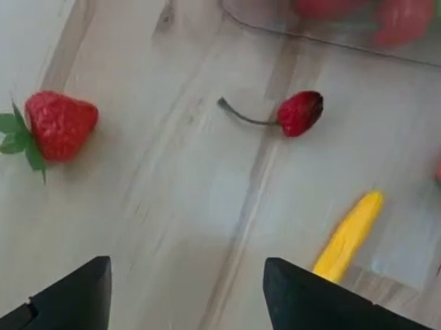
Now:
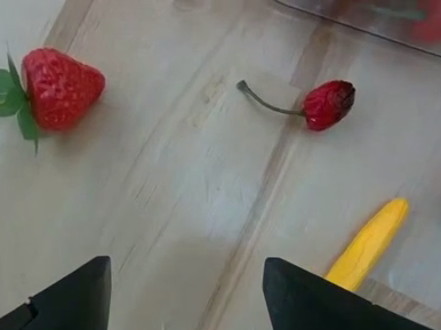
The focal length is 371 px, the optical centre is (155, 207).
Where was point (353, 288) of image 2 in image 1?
[340, 278]
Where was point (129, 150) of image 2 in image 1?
[126, 170]
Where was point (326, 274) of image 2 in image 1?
[314, 266]
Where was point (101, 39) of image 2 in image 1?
[92, 74]
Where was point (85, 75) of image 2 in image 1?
[80, 111]
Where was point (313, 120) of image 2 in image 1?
[288, 128]
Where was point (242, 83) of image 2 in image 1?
[222, 100]
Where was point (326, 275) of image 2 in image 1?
[315, 268]
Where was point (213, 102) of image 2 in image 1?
[196, 120]
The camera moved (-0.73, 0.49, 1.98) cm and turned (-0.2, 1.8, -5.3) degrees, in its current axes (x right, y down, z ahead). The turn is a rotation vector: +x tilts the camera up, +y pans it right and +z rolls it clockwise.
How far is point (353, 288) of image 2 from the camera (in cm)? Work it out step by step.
In image 1: (340, 278)
Lens distortion: small
Corrected for the turn = (340, 278) rotated by (0.2, -1.8, 5.3) degrees = (318, 292)
Parallax in x = 318 − 353 = -35 px
Pixels from centre = 318 − 155 = 163 px
Depth = (focal length × move right − pixels from centre × move ahead) ÷ parallax = (371 × (-0.73) − 163 × 1.98) ÷ (-35) = (-270.83 − 322.74) ÷ (-35) = -593.57 ÷ (-35) = 17.0 cm
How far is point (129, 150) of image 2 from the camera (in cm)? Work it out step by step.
In image 1: (126, 170)
Lens distortion: small
Corrected for the turn = (126, 170) rotated by (0.2, -1.8, 5.3) degrees = (118, 166)
Parallax in y = 166 − 150 = 16 px
Pixels from centre = 166 − 207 = -41 px
Depth = (focal length × move down − pixels from centre × move ahead) ÷ parallax = (371 × 0.49 − (-41) × 1.98) ÷ 16 = (181.79 − (-81.18)) ÷ 16 = 262.97 ÷ 16 = 16.4 cm
